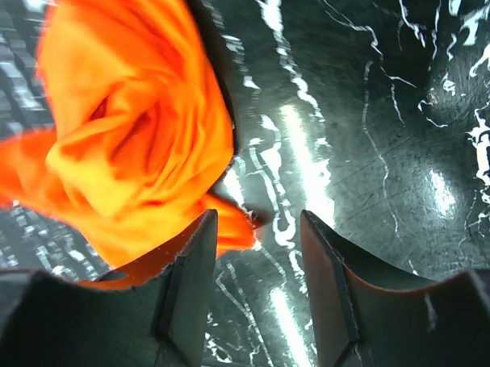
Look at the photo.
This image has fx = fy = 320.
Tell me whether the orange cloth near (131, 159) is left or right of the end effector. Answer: Left
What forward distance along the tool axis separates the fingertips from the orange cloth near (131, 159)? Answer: ~3.2 in
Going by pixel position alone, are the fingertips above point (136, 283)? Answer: Yes
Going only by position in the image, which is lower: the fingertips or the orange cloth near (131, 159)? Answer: The fingertips
